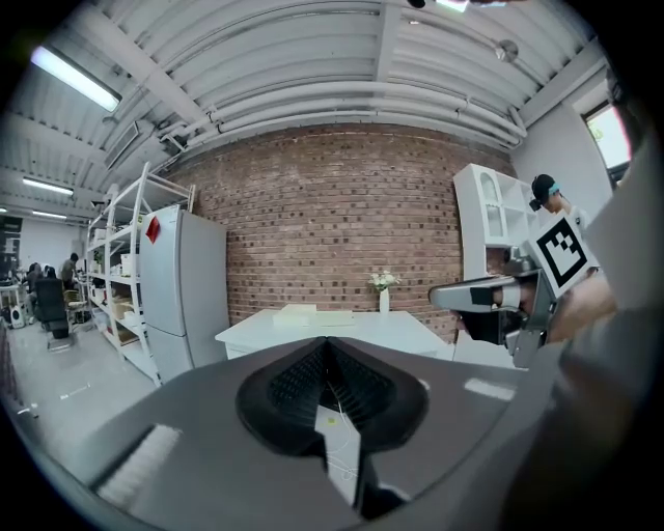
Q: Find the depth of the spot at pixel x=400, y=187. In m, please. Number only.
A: 1.248
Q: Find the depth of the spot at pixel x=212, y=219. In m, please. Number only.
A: 1.374
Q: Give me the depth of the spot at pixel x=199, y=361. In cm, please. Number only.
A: 83.9
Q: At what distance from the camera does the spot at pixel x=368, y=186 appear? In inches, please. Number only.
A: 49.9
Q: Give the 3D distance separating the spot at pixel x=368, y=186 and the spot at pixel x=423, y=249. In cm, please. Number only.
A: 73.1
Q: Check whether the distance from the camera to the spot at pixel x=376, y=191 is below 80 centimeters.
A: Nope
